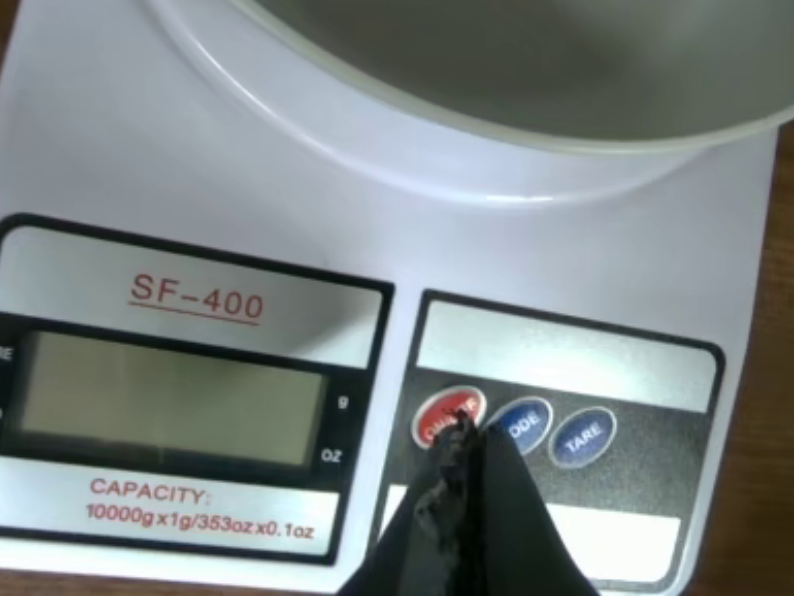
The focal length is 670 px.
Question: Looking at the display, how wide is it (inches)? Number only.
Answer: 0.7

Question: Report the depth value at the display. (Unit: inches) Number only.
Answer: 4.7

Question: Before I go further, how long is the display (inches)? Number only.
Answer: 2.0

